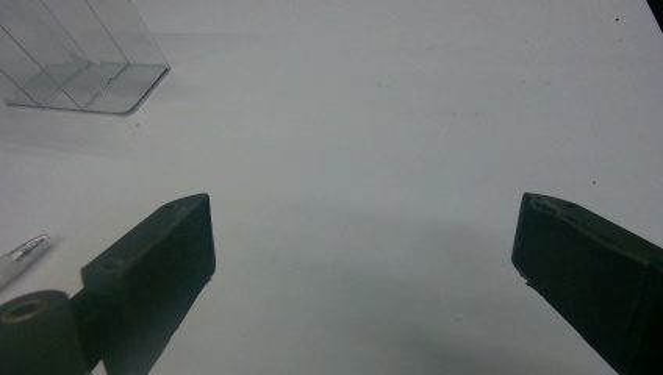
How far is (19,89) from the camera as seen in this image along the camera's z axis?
0.805 feet

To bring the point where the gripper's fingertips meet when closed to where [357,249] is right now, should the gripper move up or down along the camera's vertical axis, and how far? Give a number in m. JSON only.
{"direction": "down", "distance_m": 0.021}

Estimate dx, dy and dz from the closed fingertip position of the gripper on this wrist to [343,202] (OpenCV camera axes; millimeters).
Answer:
(-3, 1, 55)

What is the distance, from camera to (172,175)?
19.5 centimetres

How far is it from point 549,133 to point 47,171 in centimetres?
29.6

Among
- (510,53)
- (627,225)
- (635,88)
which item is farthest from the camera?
(510,53)

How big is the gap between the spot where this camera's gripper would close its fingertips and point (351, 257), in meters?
0.044

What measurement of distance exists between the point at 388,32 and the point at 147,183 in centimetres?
19.6

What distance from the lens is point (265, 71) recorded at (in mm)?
247

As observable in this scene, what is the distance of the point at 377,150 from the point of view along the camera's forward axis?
0.184m

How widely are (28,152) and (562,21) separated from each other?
37.3cm

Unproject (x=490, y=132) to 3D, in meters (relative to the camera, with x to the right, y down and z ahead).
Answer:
(0.085, -0.029, 0.181)

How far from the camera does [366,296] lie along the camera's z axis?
0.452ft

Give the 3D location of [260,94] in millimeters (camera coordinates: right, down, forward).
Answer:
(-48, -63, 230)

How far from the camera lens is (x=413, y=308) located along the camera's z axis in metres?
0.132

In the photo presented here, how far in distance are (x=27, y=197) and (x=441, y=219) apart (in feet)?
0.777

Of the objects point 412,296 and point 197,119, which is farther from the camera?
point 197,119

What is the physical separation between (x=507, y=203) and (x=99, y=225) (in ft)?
0.676

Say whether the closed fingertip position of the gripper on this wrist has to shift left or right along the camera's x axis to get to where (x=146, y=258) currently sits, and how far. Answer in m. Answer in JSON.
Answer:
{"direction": "left", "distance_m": 0.044}

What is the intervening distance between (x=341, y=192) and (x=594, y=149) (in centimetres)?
12.6

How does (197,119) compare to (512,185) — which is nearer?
(512,185)

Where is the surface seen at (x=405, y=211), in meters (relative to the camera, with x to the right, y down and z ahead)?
(0.035, 0.012, 0.159)

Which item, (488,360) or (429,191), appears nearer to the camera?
(488,360)

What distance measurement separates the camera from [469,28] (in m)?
0.240

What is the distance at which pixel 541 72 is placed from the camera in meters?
0.204

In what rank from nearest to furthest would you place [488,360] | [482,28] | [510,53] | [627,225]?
1. [488,360]
2. [627,225]
3. [510,53]
4. [482,28]

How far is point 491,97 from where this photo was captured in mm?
197
